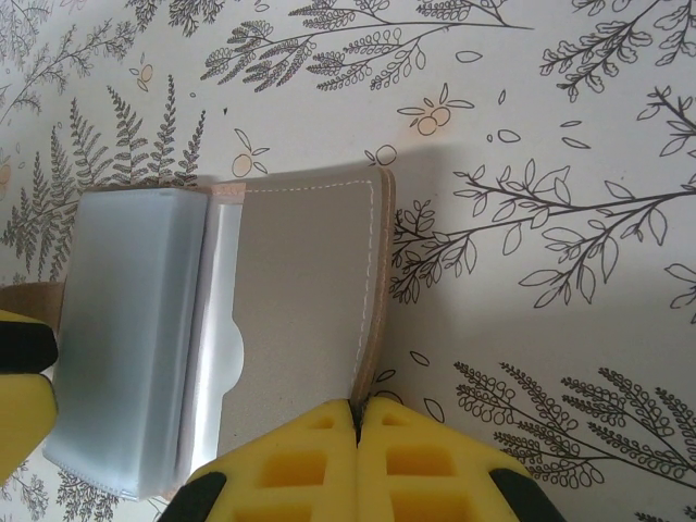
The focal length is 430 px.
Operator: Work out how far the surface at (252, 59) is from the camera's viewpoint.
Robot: 141 millimetres
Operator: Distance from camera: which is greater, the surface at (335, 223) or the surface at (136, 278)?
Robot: the surface at (136, 278)
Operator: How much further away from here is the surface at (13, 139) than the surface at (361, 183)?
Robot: 124 millimetres
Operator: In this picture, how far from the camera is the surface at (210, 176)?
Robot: 145 millimetres
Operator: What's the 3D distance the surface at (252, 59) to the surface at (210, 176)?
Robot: 42 millimetres
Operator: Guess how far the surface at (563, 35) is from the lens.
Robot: 92 millimetres
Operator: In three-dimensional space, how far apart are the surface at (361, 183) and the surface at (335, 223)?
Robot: 12 millimetres
